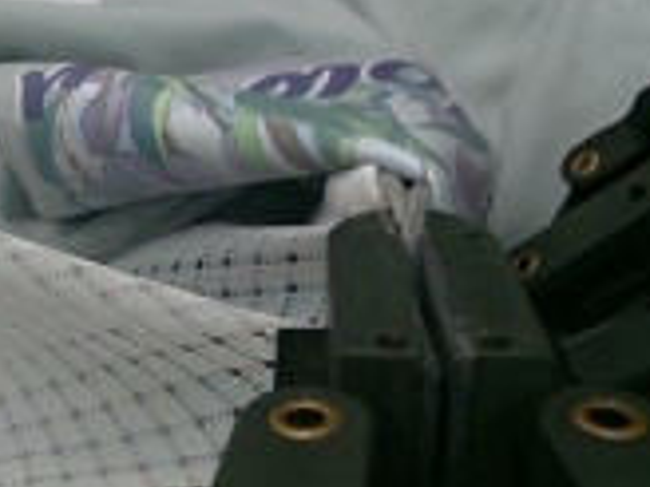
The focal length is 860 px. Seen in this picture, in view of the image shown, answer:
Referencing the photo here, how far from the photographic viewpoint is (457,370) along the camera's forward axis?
0.08 m

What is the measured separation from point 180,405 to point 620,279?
0.271 feet

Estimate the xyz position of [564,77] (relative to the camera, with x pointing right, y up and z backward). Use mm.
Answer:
(68, 47, -246)

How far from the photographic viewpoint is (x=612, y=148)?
0.526 ft

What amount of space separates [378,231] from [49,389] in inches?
3.50

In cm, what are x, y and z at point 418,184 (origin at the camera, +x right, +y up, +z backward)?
(1.7, 1.1, -15.4)

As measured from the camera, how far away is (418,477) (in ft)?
0.26

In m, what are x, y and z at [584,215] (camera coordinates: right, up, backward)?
(0.046, 0.005, -0.155)

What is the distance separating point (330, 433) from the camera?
7.1 cm

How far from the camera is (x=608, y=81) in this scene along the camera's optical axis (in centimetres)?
24.1

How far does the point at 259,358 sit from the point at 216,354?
1.1 cm

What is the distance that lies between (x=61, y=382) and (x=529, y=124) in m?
0.14

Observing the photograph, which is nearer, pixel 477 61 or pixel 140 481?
pixel 140 481

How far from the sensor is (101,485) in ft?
0.53

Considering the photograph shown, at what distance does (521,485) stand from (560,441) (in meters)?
0.01

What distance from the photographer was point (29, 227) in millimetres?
202

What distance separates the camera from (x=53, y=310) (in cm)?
16.2

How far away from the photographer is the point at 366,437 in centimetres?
7.0

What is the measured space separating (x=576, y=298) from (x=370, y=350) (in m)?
0.09
